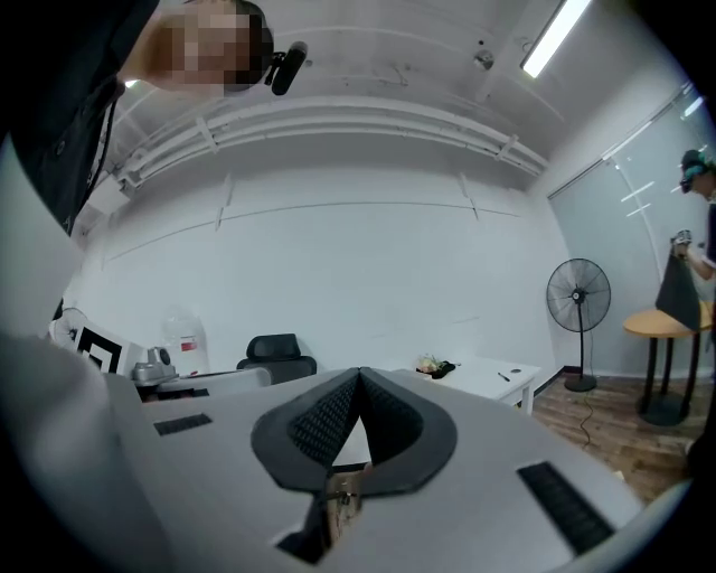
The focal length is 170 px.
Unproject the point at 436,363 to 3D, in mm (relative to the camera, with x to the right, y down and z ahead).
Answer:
(547, 553, 1080)

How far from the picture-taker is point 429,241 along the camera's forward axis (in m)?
1.380

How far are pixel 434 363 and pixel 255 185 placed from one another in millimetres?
2171

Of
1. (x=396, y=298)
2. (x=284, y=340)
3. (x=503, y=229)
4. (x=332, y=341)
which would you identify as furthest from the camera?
(x=503, y=229)

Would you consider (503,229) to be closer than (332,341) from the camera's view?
No

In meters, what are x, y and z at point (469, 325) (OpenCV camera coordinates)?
(0.925, 0.336, 1.266)

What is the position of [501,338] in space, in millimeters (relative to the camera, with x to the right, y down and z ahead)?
(1333, 500, 1276)

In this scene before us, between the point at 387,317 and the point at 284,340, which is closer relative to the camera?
the point at 284,340

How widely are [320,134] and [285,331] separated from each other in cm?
213.0

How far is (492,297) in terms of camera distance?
1.346 meters

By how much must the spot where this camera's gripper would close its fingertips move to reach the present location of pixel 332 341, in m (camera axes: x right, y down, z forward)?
(-0.183, 0.342, 1.033)

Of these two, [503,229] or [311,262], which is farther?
[503,229]

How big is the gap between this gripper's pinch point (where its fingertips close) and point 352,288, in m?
1.126

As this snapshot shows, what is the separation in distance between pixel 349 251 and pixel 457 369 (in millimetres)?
1192

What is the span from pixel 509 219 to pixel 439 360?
1.895m

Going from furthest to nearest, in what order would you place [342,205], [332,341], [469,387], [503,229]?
1. [503,229]
2. [342,205]
3. [332,341]
4. [469,387]

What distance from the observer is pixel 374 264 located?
1.284m

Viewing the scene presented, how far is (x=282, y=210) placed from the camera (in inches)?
51.27

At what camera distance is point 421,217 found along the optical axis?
4.670 ft

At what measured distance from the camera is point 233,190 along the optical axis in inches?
51.14

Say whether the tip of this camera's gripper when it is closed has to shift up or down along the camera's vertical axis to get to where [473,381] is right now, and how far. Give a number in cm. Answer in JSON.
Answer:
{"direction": "down", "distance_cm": 51.4}

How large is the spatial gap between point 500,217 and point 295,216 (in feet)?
7.287

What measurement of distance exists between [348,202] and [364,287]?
76.3 cm

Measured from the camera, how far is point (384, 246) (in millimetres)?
1324

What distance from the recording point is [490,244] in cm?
146.4

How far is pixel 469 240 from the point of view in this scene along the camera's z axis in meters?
1.438

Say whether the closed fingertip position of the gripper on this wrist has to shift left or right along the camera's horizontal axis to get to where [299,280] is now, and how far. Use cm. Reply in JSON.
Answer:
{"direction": "left", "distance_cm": 44.1}
